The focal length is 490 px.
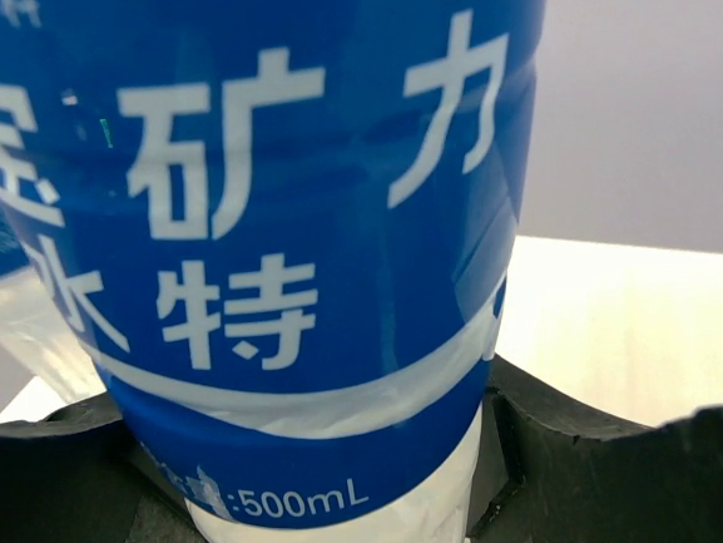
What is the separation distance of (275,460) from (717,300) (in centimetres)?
19.6

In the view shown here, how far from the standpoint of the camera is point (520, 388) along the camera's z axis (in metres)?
0.088

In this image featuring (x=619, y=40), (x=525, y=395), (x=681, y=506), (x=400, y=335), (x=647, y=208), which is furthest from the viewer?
(x=647, y=208)

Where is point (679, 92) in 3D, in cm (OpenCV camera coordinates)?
(17.7, -10.0, 26.8)

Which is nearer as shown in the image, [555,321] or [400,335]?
[400,335]

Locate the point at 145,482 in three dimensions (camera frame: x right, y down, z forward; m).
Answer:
(-0.031, 0.030, 0.071)

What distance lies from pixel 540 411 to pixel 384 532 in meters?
0.032

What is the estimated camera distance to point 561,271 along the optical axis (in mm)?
215

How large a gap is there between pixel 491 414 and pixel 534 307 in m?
0.135

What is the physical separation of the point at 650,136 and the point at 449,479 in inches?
11.20

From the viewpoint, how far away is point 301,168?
0.047 metres

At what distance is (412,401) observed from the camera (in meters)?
0.067

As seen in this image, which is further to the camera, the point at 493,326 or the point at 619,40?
the point at 619,40

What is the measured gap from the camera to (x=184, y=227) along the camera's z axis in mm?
48

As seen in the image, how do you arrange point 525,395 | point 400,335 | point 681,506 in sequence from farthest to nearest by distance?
point 525,395, point 400,335, point 681,506

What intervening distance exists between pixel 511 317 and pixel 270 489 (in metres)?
0.152

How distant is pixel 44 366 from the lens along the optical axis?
15.7cm

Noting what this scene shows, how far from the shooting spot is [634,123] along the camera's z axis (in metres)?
0.289

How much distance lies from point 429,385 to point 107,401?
0.053 metres

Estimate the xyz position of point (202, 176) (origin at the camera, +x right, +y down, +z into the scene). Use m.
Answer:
(-0.015, -0.009, 0.046)

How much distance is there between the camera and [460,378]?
0.073 m

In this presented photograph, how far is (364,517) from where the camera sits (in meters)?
0.077

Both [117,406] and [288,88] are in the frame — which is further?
[117,406]
